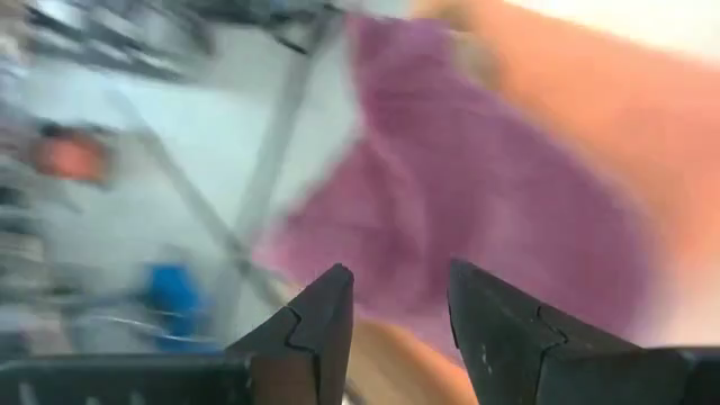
Operator: Tell me how far into the scene pixel [673, 69] sits, measured from the camera. [millimeters]
Robot: Measured from the camera, pixel [673, 69] is 185 millimetres away.
Operator: Could you tell me how far apart pixel [372, 376] and pixel [282, 315] really are, in millimeters?
Robot: Pixel [372, 376] and pixel [282, 315] sit about 208 millimetres from each other.
Operator: If I'm looking through this camera, how far away is pixel [516, 35], in millimeters?
Robot: The estimated depth of pixel [516, 35] from the camera is 232 millimetres.
Operator: How far does pixel [282, 315] lie from the point of view of this shot, in millimeters?
Robot: The estimated depth of pixel [282, 315] from the camera is 70 millimetres.
Operator: How far away does pixel [372, 376] sit from the point where this was shot, in millimeters?
Robot: The depth of pixel [372, 376] is 253 millimetres.
Operator: For this image, determine the depth of pixel [664, 227]. [millimeters]
Robot: Pixel [664, 227] is at a depth of 191 millimetres.
Operator: pixel [528, 99] or pixel [572, 318] nearer to camera
Robot: Of pixel [528, 99] and pixel [572, 318], the lower depth value goes to pixel [572, 318].
